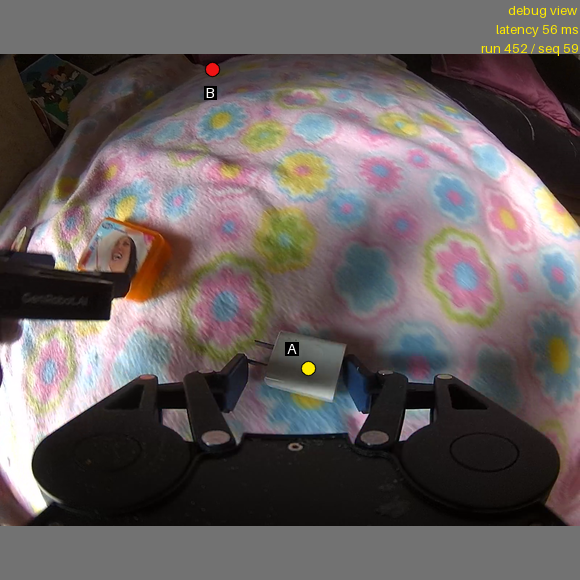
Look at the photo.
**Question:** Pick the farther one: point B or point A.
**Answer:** point B

